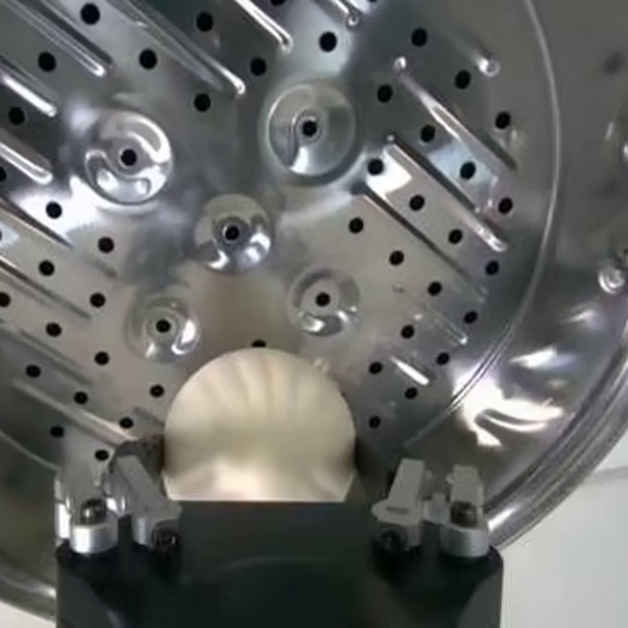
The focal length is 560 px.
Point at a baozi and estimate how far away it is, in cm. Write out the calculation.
Pixel: (261, 430)
Endpoints: (166, 424), (354, 424)
Span in pixels = 354 - 166 = 188 px
Actual span: about 7.8 cm
Distance = focal length * actual span / span in pixels = 560 * 7.8 / 188 = 23.2 cm
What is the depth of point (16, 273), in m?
0.236
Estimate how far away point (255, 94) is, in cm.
21.7
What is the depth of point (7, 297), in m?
0.239
